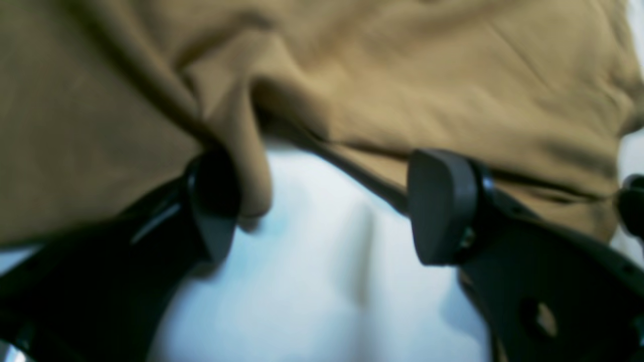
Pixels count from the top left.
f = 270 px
* **range to the large smooth white tabletop seen at x=322, y=282 (metres):** 0.118
* **farther from camera (the spot at x=329, y=311 vs the spot at x=494, y=259):** spot at x=329, y=311
* **the spot at x=249, y=327 depth from viewpoint (metres):** 0.107
* **depth reading for the spot at x=546, y=293 (metres):** 0.058
* **the spot at x=267, y=250 depth value (metres):** 0.112
* **the spot at x=216, y=338 / the large smooth white tabletop seen at x=322, y=282 distance (metres):** 0.046
